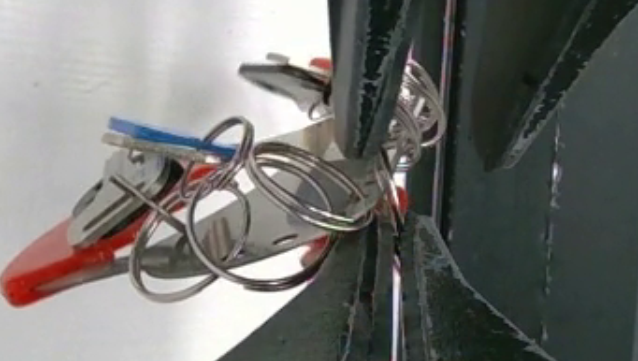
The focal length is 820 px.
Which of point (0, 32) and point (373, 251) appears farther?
point (0, 32)

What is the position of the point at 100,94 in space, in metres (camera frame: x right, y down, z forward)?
(-0.094, -0.038, 0.363)

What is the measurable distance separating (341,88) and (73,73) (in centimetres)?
25.7

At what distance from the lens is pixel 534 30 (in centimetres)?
11.7

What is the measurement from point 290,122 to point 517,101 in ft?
0.878

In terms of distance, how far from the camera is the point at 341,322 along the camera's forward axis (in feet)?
0.308

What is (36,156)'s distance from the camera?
0.358 metres

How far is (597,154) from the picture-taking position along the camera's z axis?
0.449m

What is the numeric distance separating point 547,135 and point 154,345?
22.9 centimetres

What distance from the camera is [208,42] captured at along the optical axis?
1.230ft

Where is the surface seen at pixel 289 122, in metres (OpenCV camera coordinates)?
(-0.013, -0.028, 0.388)

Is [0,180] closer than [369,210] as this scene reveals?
No

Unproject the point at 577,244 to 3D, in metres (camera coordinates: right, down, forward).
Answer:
(0.147, 0.036, 0.450)

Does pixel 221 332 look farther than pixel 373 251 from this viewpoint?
Yes

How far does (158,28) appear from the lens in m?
0.368

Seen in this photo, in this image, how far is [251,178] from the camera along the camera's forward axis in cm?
14.2

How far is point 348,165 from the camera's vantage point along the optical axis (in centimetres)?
14.6

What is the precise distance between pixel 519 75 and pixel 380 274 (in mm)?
38

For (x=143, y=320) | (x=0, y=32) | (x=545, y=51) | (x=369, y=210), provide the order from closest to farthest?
(x=545, y=51) < (x=369, y=210) < (x=0, y=32) < (x=143, y=320)

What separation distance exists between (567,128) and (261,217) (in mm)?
334

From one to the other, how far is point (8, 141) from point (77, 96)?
0.033 meters

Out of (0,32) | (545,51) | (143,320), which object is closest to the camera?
(545,51)

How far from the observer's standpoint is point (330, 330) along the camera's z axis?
0.091m
